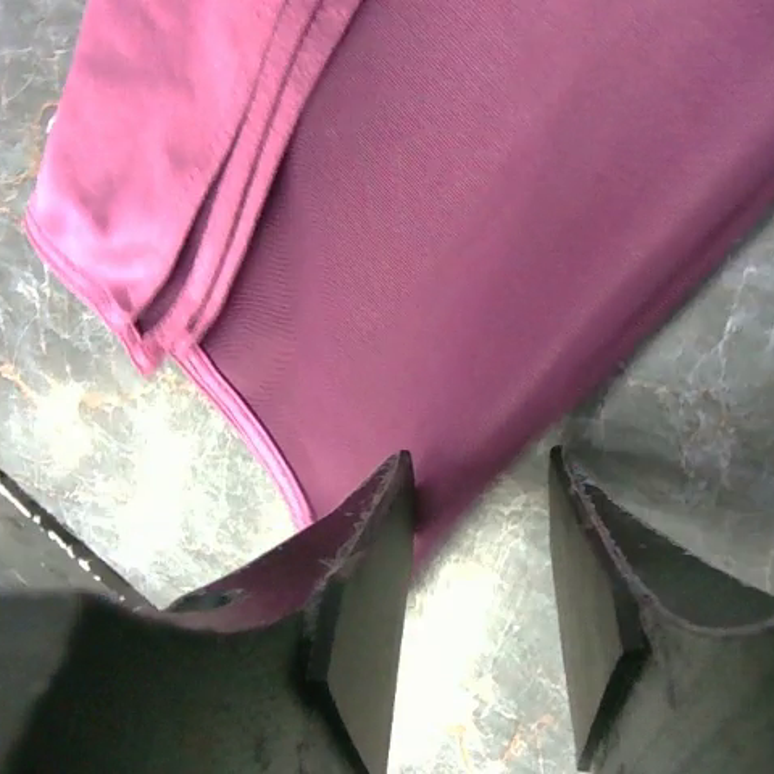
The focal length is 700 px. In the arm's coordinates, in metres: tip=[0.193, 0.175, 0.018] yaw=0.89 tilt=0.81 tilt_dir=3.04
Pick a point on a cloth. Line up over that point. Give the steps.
Cloth: at (389, 202)
Spot straight below the gripper: (499, 456)
Gap right in the picture ~ -0.028 m
Gap up in the picture ~ 0.056 m
Picture right, in the arm's axes = (cos(yaw), sin(yaw)) = (cos(0.89), sin(0.89)) = (0.629, 0.777)
Picture up, in the arm's axes = (-sin(yaw), cos(yaw)) = (-0.777, 0.629)
Move = gap right * picture right + gap up * picture up = -0.028 * (0.629, 0.777) + 0.056 * (-0.777, 0.629) = (-0.061, 0.013) m
Target = tip + move = (0.193, 0.175) + (-0.061, 0.013) = (0.132, 0.188) m
Distance to move = sqrt((-0.061)**2 + 0.013**2) = 0.062 m
Lined up before moving (within 0.02 m)? 0.062 >= 0.02, so no
